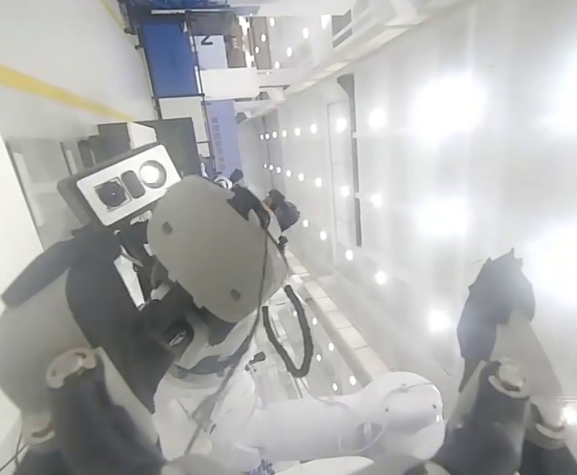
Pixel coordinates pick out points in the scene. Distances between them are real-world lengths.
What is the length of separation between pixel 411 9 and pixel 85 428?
430.0 cm

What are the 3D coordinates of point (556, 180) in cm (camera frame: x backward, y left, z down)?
(-240.1, -186.0, -39.1)

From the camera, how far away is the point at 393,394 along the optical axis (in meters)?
0.54

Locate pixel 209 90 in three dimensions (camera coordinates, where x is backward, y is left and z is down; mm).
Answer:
(-5856, 1230, -2320)

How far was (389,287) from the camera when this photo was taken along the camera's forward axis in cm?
562.8

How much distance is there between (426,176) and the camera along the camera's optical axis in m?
4.01

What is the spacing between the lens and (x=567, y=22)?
7.404 feet

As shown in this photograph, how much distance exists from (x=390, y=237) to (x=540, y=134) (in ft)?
9.28

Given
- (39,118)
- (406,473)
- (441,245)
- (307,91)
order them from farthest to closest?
(307,91), (441,245), (39,118), (406,473)

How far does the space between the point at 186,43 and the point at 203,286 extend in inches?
233.55

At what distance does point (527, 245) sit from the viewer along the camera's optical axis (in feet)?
8.96

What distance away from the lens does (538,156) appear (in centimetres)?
251.5

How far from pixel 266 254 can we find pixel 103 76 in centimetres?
406.8

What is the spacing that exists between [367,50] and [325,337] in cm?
454.2

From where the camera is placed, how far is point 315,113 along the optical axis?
6749mm

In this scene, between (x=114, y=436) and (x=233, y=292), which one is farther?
(x=233, y=292)

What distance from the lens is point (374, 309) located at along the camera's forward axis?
6061mm

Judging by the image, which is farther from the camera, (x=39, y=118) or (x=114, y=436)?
(x=39, y=118)

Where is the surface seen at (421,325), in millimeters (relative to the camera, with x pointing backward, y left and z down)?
(-4752, -1832, 1213)

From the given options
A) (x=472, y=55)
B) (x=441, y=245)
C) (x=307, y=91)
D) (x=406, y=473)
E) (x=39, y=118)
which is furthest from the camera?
(x=307, y=91)

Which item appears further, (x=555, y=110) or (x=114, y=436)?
(x=555, y=110)

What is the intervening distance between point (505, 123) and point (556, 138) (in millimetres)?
473

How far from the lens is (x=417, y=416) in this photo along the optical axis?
0.51 m
